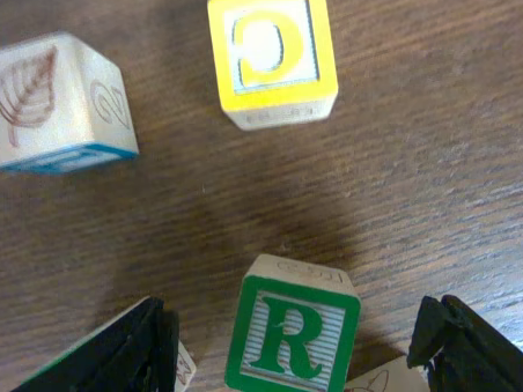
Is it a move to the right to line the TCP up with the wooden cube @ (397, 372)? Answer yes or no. yes
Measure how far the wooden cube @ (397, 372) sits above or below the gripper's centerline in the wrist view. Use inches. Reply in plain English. To bring the jaws onto the wooden cube @ (397, 372) vertically in the wrist view, the gripper should travel 1.5 in down.
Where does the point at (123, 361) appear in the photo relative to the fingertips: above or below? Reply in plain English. The point at (123, 361) appears below the fingertips in the photo.
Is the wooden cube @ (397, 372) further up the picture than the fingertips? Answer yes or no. No.
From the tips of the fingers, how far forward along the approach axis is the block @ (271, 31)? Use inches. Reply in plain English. The forward distance from the fingertips along the tool axis to the block @ (271, 31) is 1.4 in.
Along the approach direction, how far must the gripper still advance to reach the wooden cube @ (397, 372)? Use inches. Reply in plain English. The wooden cube @ (397, 372) lies ahead of the gripper tips, along the gripper axis, by 0.6 in.
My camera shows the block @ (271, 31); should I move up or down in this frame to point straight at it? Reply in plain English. For the fingers to point right at the block @ (271, 31), the wrist-cam view says move up.
